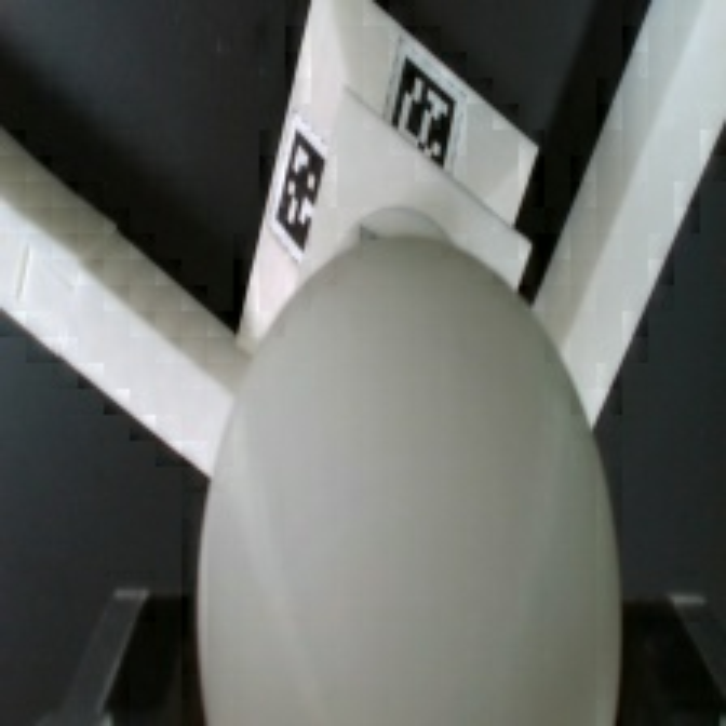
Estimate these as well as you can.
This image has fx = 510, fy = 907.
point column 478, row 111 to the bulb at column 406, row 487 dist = 122 mm.
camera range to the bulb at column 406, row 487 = 77 mm.
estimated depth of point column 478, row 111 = 179 mm.
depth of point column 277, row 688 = 63 mm.
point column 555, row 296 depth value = 189 mm.
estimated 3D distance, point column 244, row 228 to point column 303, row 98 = 39 mm.
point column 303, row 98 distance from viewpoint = 177 mm.
